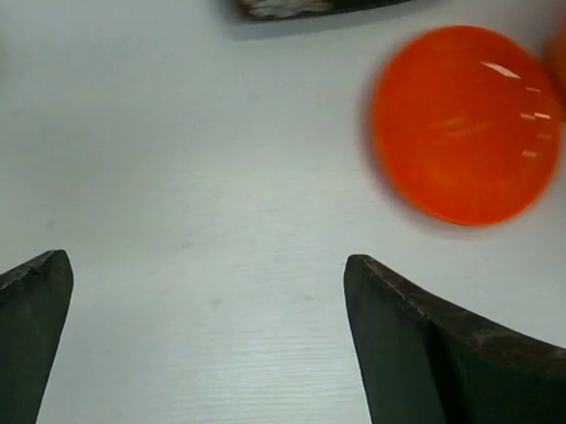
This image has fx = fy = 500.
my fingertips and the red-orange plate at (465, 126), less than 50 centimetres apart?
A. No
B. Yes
B. Yes
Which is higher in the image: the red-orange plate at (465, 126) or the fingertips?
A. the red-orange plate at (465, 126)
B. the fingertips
A. the red-orange plate at (465, 126)
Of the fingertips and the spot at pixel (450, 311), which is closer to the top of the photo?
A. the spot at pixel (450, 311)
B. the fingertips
B. the fingertips
